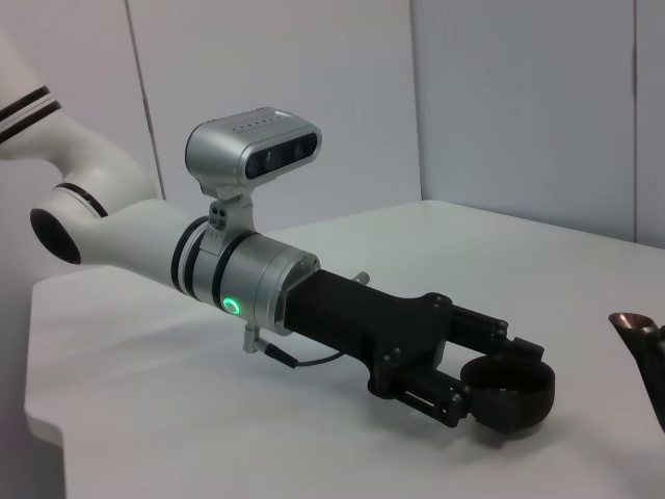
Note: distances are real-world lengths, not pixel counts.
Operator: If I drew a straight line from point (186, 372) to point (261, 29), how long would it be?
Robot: 52.8 centimetres.
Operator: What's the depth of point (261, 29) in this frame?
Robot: 84.2 centimetres.
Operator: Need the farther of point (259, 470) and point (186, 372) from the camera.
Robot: Point (186, 372).
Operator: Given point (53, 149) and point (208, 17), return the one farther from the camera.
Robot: Point (208, 17).
